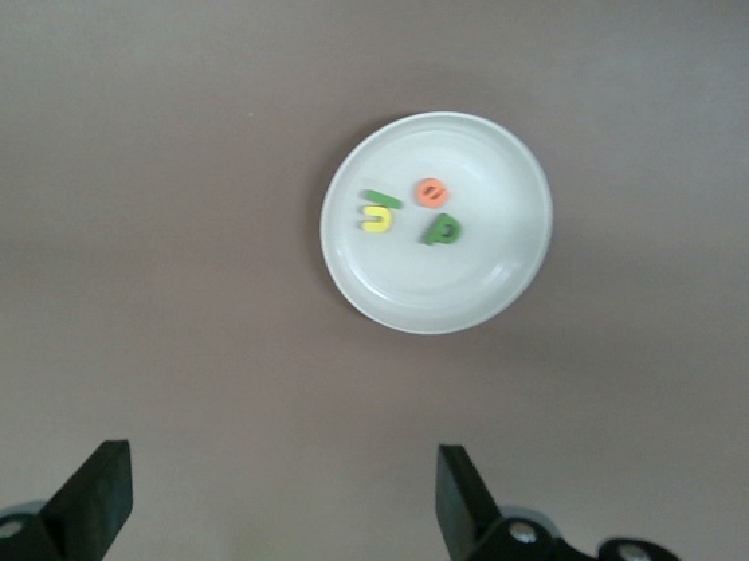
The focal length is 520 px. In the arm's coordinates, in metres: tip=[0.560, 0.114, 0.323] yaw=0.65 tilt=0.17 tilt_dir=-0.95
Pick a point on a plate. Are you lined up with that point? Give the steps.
Plate: at (436, 223)
Spot straight below the gripper: (308, 229)
Gap right in the image ≈ 0.115 m
Gap up in the image ≈ 0.006 m
Image right, in the arm's axes = (cos(yaw), sin(yaw)) = (cos(0.65), sin(0.65)) = (0.796, 0.605)
Image up, in the arm's axes = (-sin(yaw), cos(yaw)) = (-0.605, 0.796)
Move = gap right × image right + gap up × image up = 0.115 × (0.796, 0.605) + 0.006 × (-0.605, 0.796) = (0.088, 0.074) m
Target = tip + move = (0.560, 0.114) + (0.088, 0.074) = (0.648, 0.188) m
Distance to move = √(0.088² + 0.074²) = 0.115 m
Lined up (within 0.02 m)? 0.115 ≥ 0.02, so no
